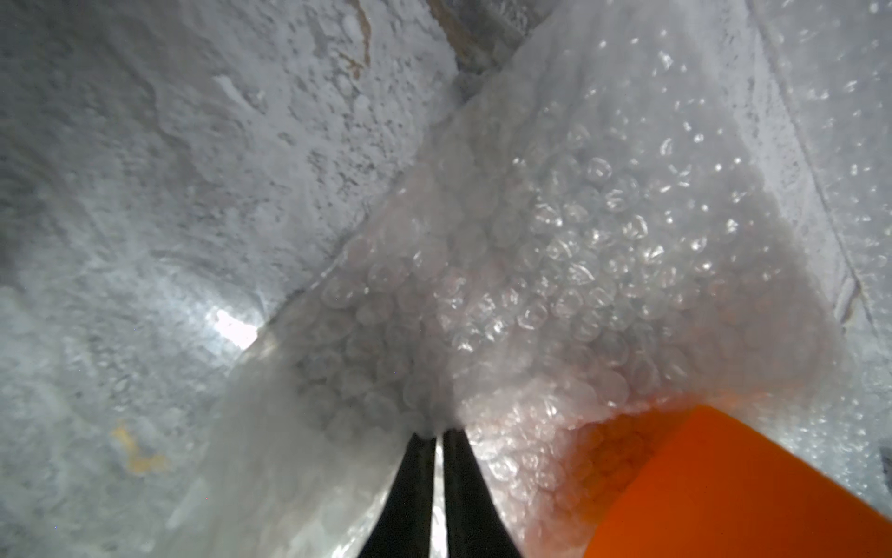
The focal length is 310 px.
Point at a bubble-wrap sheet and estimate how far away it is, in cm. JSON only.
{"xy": [618, 192], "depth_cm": 9.0}
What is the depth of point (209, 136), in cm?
6.7
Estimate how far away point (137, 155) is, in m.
0.07
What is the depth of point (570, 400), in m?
0.10
